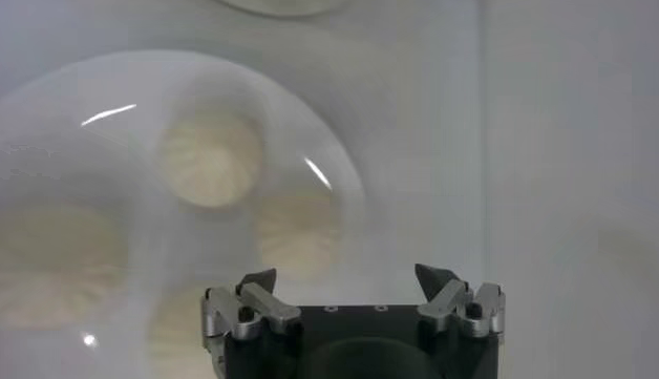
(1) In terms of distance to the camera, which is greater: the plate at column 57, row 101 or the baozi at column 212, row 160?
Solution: The baozi.
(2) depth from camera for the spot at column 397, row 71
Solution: Its depth is about 383 mm.
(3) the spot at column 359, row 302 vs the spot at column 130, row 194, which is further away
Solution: Farther: the spot at column 359, row 302
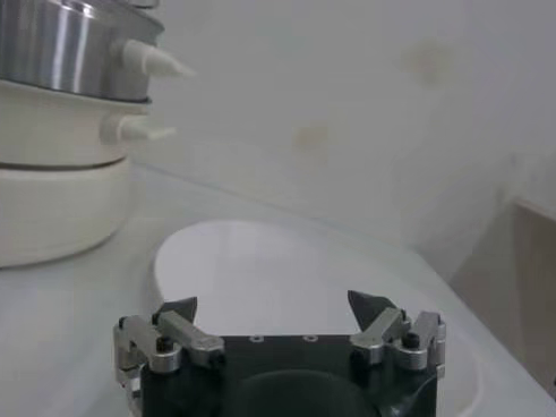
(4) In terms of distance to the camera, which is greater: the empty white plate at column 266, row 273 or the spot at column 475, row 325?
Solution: The spot at column 475, row 325.
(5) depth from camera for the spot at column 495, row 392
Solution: Its depth is about 354 mm.
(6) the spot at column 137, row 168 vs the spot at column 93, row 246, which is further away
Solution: Farther: the spot at column 137, row 168
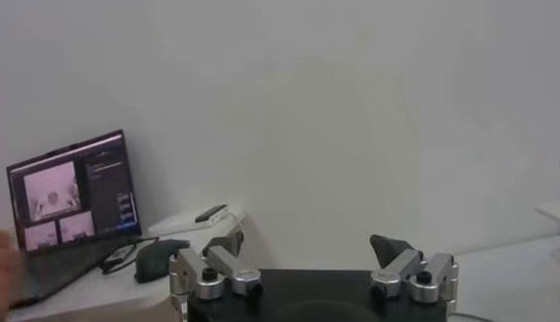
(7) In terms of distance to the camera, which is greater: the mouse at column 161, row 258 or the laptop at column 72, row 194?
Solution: The laptop.
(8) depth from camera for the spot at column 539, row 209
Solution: Its depth is about 335 mm.
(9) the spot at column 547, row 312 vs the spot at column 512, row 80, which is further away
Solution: Farther: the spot at column 512, row 80
